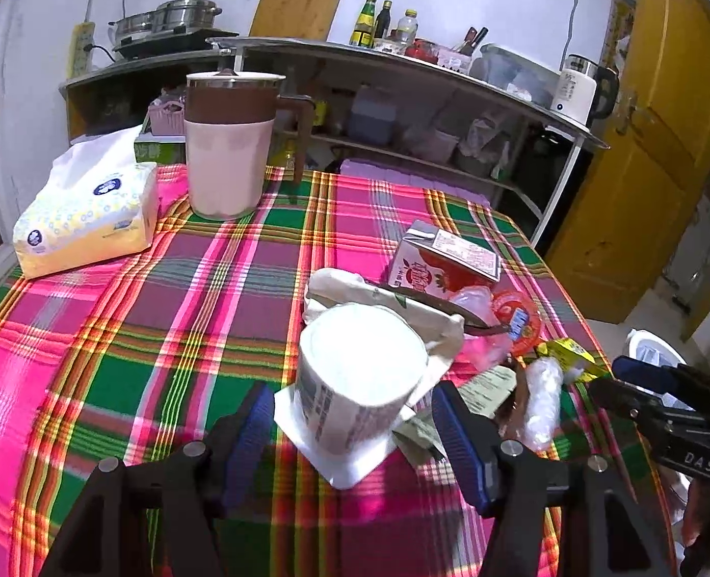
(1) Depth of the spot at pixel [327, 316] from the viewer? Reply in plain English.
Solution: Close to 12.4 cm.
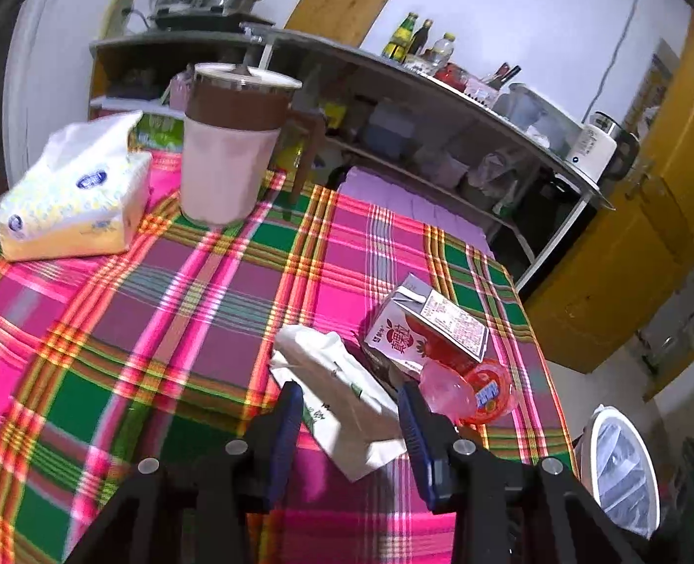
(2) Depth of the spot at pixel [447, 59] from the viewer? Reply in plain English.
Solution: Close to 80.0 cm.
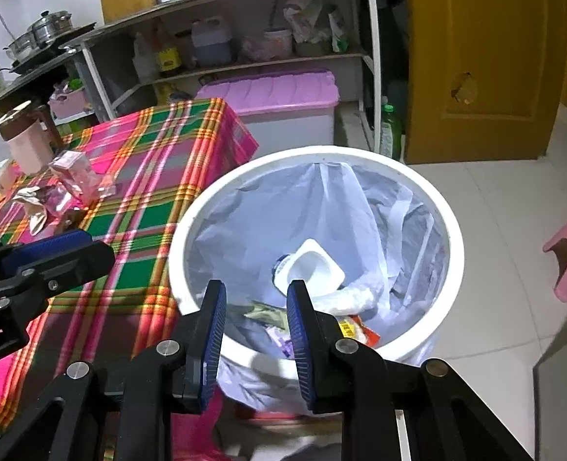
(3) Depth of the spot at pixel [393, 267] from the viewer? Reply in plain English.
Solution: Close to 32.5 cm.
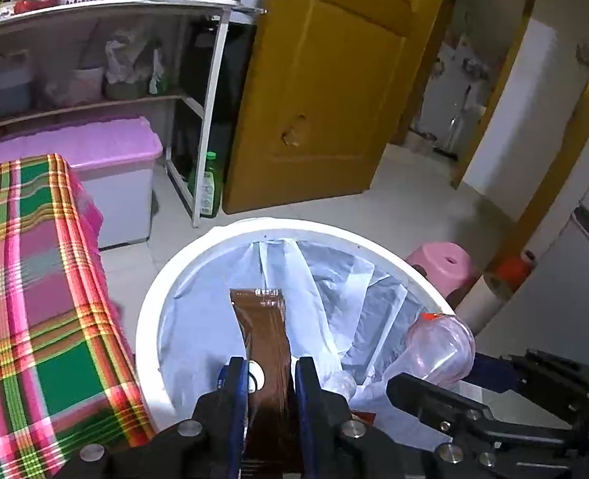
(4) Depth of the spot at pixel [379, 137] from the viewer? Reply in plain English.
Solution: Close to 145.1 cm.
